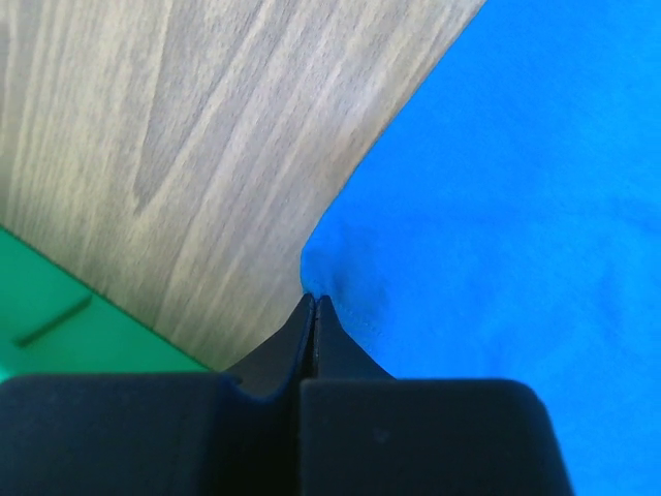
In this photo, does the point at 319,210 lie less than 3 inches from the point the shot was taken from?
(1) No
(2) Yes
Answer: (1) No
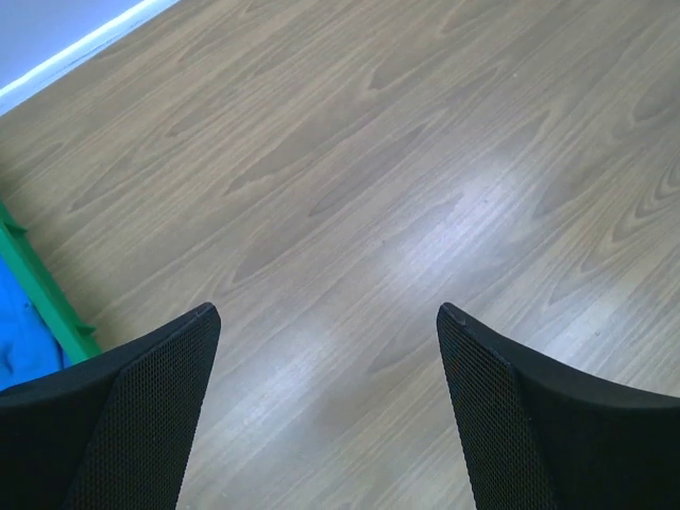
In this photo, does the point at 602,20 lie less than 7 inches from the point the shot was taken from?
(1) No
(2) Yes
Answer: (1) No
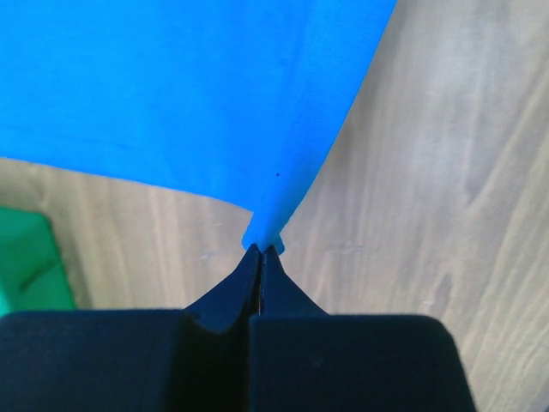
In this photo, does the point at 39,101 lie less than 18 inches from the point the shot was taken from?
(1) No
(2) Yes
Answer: (2) Yes
